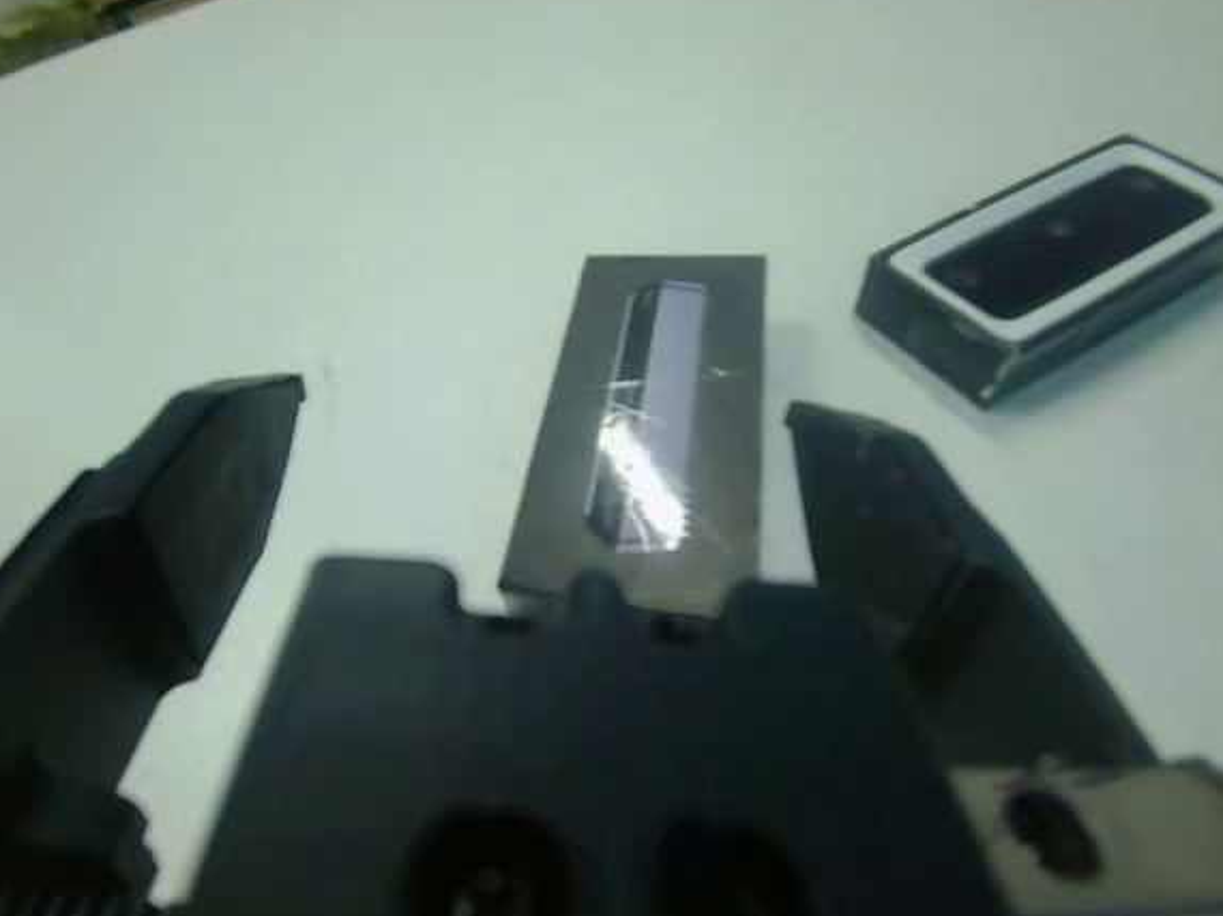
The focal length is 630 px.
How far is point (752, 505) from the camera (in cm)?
13.6
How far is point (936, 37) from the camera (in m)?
0.294
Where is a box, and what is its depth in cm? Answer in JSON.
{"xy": [640, 488], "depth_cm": 14.3}
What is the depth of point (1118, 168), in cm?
18.8
